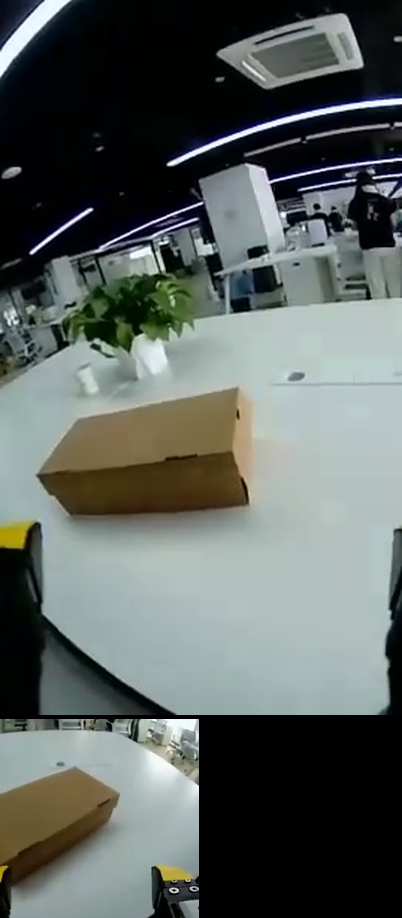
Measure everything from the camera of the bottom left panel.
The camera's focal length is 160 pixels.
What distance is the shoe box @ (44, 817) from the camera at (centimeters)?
26.3 centimeters
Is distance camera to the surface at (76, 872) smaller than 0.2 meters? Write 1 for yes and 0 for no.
0
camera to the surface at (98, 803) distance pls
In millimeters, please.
319 millimeters
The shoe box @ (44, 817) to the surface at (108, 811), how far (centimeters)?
15.8 centimeters
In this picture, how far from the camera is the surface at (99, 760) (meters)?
0.697 meters
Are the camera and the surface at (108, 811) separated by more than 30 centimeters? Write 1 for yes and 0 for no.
1
